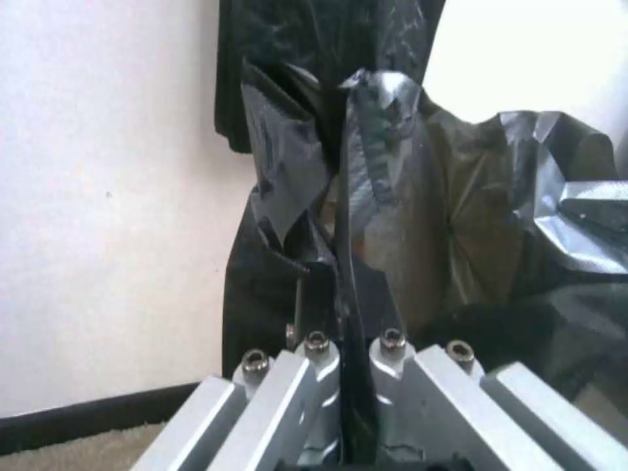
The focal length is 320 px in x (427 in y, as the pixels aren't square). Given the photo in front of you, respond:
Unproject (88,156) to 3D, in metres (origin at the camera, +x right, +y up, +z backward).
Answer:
(-0.257, 0.067, -0.360)

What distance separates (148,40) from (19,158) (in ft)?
0.550

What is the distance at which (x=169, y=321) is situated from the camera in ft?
1.649

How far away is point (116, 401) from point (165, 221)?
0.884ft

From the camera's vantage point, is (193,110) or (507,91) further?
(507,91)

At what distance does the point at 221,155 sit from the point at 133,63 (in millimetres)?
121

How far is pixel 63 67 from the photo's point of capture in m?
0.317

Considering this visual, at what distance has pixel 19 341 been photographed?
1.398 feet

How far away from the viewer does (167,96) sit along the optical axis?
363mm

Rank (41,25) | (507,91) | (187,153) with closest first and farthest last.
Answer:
(41,25), (187,153), (507,91)

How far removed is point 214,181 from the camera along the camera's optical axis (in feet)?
1.409

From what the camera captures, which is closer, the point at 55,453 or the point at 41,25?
the point at 41,25

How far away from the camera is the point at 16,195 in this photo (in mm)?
352

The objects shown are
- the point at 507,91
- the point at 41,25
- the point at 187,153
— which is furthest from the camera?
the point at 507,91

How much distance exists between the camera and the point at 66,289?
1.374 ft

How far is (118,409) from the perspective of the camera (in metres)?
0.523

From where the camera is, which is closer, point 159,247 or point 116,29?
point 116,29

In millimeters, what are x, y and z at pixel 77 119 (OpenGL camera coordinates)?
(-255, 94, -341)

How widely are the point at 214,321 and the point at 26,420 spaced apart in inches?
11.34

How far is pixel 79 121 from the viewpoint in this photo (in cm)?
34.2

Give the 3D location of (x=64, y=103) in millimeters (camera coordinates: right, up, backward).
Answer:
(-261, 103, -331)

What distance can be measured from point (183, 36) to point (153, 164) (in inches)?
4.73

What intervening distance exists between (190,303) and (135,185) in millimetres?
170
